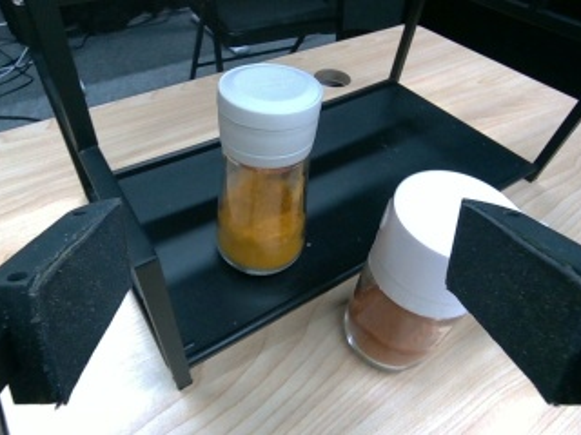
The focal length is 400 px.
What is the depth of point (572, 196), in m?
0.386
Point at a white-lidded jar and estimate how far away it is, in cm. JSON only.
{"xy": [269, 95], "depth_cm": 20.3}
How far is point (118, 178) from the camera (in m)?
0.360
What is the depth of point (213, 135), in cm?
43.5
